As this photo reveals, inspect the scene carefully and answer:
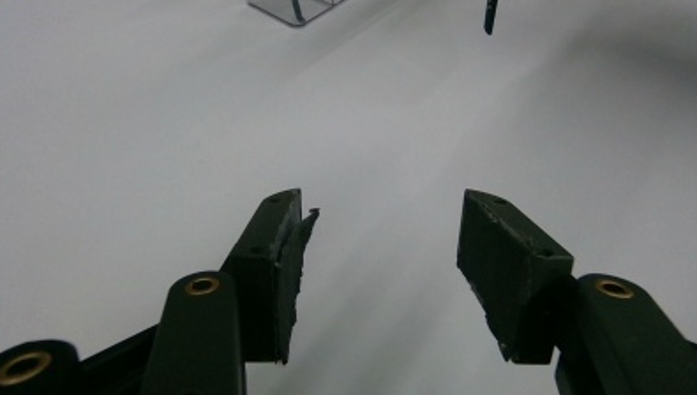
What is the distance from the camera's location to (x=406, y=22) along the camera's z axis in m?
0.309

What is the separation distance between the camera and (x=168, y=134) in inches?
9.02

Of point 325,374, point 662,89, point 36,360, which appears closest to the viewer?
point 36,360

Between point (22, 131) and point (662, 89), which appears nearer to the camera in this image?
point (22, 131)

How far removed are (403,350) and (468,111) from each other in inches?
6.33

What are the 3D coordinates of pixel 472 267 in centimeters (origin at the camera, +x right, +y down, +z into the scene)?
(3.0, 1.7, 9.3)

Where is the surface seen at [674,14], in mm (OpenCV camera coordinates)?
(292, -163, 338)

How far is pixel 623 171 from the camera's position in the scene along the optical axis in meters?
0.233

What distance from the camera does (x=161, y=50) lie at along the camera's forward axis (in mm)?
273

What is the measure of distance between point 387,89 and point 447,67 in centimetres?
5.2

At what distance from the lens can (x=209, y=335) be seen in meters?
0.057

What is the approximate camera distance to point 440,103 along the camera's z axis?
0.258 meters

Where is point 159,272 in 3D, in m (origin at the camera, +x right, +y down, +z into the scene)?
(-0.089, 0.036, 0.181)

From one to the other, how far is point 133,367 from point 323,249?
131 mm

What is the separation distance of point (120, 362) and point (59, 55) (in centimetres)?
28.7

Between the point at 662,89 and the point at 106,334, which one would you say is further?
the point at 662,89

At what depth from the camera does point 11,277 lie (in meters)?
0.176

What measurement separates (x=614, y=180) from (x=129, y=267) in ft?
0.894

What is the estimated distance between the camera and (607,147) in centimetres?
24.4

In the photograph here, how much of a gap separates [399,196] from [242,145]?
0.097 m

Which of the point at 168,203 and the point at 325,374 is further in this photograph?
the point at 168,203

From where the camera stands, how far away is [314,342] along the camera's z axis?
0.168m

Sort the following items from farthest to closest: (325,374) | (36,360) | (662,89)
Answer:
1. (662,89)
2. (325,374)
3. (36,360)
